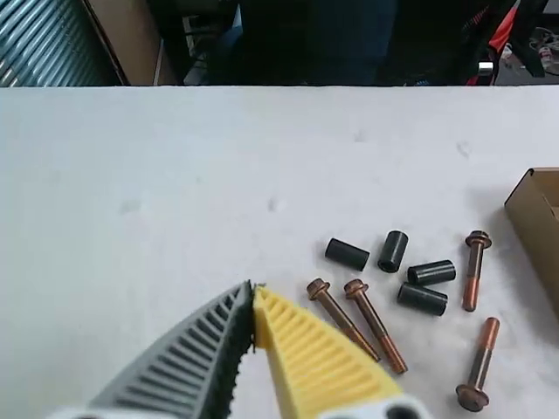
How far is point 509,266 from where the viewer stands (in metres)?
0.336

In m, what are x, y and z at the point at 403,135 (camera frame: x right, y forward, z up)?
(0.139, 0.447, 0.084)

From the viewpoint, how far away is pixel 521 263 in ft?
1.108

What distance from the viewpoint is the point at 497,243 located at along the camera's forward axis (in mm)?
351

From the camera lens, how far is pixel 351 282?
30.7 centimetres

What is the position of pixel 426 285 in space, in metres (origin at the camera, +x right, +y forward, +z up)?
(0.118, 0.317, -0.061)

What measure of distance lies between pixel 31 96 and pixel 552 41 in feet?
8.869

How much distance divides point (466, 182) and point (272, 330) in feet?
1.174

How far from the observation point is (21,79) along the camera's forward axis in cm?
81.8

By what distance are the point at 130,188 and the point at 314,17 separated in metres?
0.317

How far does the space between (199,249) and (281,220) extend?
0.079 metres

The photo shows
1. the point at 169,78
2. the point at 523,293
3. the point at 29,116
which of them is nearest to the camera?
the point at 523,293

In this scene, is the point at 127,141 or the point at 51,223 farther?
the point at 127,141

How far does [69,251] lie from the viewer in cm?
34.5

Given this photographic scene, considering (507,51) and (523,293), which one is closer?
(523,293)

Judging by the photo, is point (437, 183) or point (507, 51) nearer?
point (437, 183)

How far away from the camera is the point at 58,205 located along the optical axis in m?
0.380

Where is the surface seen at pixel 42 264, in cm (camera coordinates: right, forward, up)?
(-20.2, 33.7, -4.6)

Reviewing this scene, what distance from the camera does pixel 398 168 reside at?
413mm

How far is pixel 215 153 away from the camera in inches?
16.87

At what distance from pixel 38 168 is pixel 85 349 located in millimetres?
219

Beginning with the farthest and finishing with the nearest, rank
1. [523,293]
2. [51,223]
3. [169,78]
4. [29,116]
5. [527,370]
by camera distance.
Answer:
[169,78]
[29,116]
[51,223]
[523,293]
[527,370]
